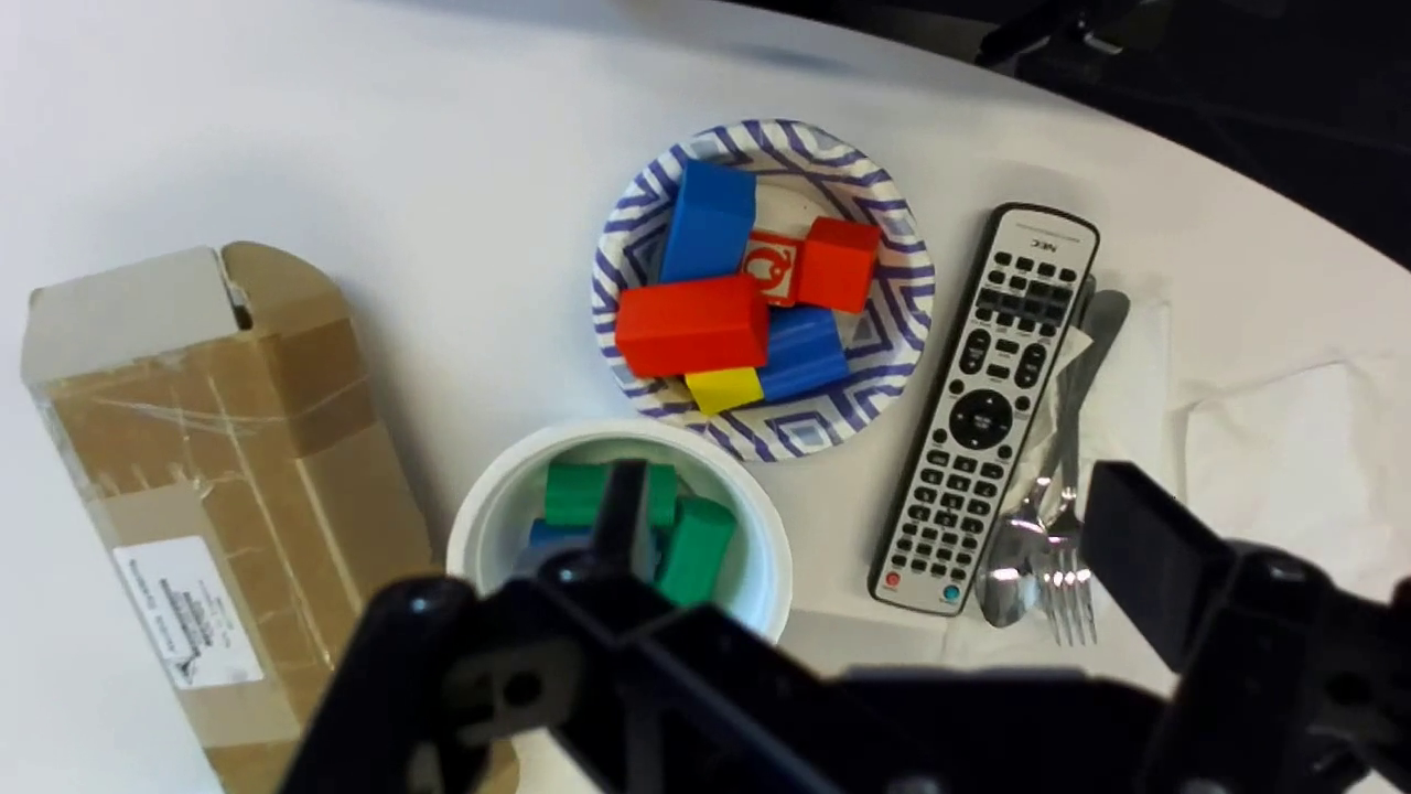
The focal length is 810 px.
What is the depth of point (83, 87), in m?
0.359
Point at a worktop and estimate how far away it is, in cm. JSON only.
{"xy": [440, 121], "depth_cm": 36.4}
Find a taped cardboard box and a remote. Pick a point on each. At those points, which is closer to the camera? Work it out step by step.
Taped cardboard box: pixel (252, 463), depth ≈ 33.6 cm
Remote: pixel (983, 410), depth ≈ 38.5 cm
Depths: 33.6 < 38.5
Answer: taped cardboard box
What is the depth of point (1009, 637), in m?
0.435
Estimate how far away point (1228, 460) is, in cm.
41.1
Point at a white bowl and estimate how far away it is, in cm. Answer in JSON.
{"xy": [618, 438], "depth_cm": 36.0}
